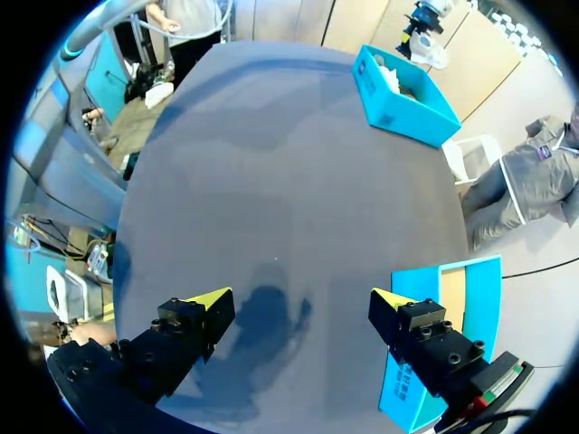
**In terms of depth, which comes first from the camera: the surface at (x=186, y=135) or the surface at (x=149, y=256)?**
the surface at (x=149, y=256)

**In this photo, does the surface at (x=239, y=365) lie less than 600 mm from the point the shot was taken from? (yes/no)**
yes

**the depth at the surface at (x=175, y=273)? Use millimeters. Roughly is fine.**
304 mm

